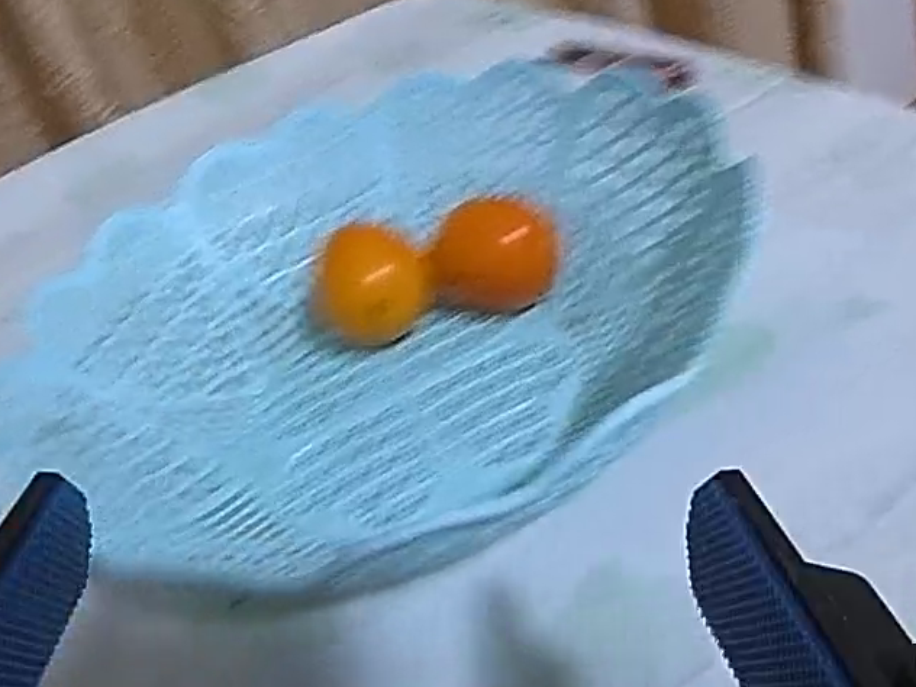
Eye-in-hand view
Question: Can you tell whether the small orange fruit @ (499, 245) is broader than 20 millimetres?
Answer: yes

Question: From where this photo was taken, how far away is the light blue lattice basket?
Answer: 264 millimetres

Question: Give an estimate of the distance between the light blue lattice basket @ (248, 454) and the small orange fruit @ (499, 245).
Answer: 98 millimetres

